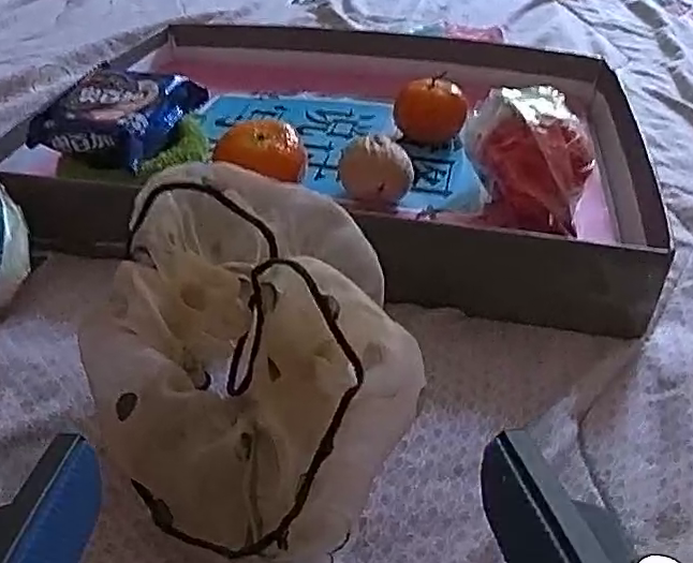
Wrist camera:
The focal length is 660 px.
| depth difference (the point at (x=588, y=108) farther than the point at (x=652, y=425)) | 18.9 cm |
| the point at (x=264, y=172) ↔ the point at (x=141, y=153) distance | 5.9 cm |
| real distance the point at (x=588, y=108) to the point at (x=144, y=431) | 33.2 cm |
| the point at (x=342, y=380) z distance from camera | 16.0 cm |
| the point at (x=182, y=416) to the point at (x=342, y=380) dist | 4.2 cm |
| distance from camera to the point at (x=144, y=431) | 15.9 cm |
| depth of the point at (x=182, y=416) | 16.2 cm |
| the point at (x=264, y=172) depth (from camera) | 26.7 cm |
